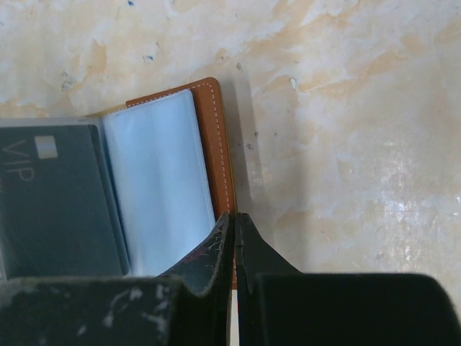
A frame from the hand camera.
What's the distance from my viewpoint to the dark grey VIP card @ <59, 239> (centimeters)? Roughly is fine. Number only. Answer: 15
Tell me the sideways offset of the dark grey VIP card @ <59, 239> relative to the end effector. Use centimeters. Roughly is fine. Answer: 9 left
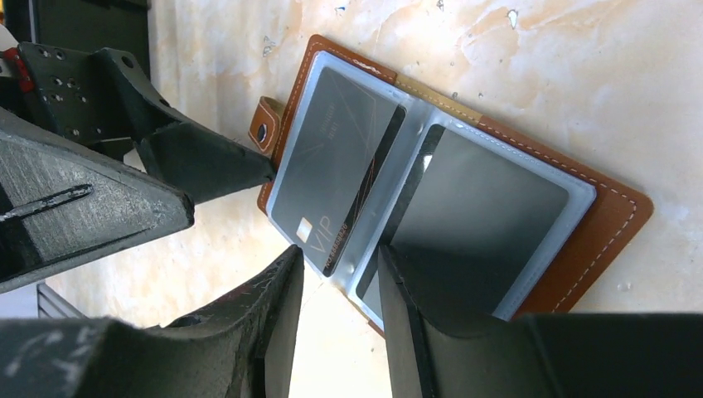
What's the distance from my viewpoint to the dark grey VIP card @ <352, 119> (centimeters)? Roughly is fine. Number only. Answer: 16
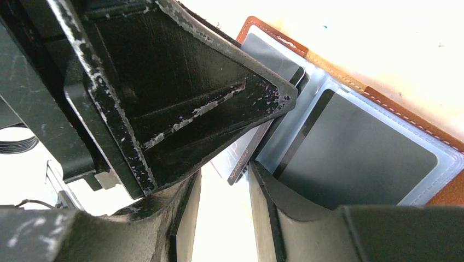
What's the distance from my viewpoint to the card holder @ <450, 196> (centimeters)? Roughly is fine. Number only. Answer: 9
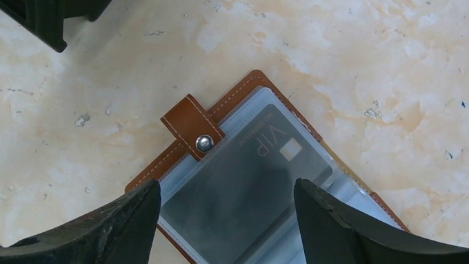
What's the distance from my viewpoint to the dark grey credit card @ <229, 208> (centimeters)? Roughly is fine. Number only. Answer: 16
